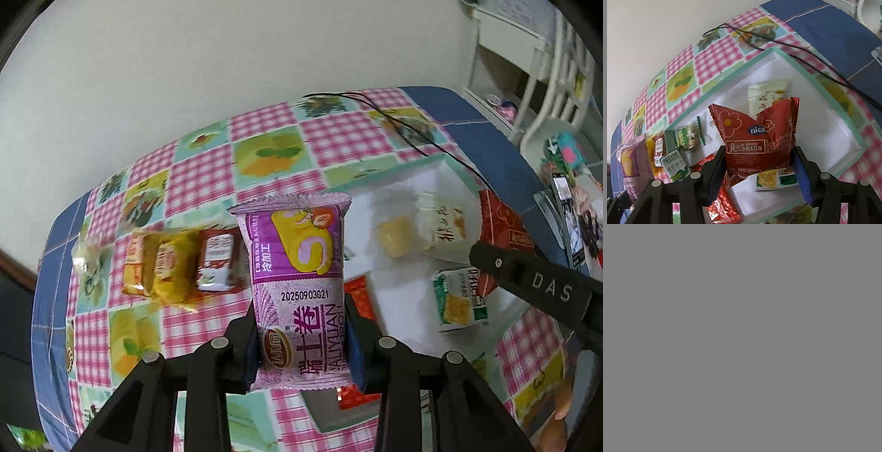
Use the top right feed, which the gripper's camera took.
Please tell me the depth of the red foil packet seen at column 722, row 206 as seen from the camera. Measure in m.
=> 0.185
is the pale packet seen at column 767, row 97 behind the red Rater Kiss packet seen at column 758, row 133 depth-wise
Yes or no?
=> Yes.
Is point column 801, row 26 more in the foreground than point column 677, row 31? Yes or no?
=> Yes.
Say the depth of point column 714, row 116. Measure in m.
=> 0.104
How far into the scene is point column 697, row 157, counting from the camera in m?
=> 0.247
